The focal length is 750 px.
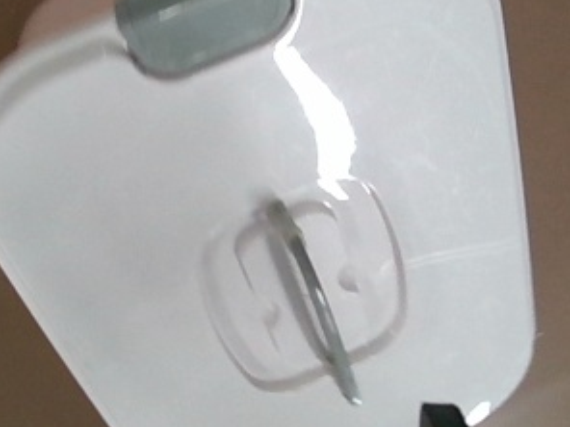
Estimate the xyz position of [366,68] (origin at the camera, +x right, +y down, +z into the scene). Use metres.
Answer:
(0.033, -0.060, 0.304)

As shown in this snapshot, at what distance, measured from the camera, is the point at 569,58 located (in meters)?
0.530

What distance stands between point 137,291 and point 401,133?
0.137 metres

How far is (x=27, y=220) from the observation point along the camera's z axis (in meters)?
0.294

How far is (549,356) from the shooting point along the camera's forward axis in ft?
2.392

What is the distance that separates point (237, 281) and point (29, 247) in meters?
0.098

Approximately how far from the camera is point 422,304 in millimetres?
402

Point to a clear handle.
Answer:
(314,297)

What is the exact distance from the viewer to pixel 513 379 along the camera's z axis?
462mm

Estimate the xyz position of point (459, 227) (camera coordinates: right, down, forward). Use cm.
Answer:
(8.6, 0.7, 37.8)

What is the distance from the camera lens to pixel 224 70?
0.926 ft

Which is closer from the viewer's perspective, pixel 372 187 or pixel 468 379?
pixel 372 187

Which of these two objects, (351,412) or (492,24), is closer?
(492,24)

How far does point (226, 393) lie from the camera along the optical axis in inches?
15.52

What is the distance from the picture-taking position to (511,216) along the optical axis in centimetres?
38.4

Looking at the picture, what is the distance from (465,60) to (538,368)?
0.495 m

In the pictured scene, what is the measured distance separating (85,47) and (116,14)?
1.7 cm
